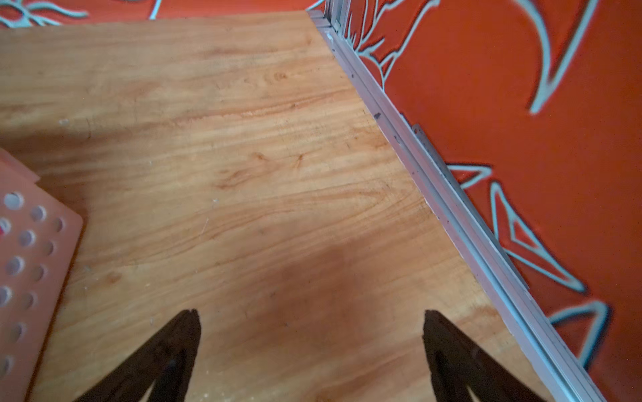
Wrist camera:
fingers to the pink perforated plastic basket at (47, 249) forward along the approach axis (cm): 5.0
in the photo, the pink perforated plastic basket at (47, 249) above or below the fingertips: above
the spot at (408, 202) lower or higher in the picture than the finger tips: higher
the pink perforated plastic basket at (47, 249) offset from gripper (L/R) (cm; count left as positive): 17.1
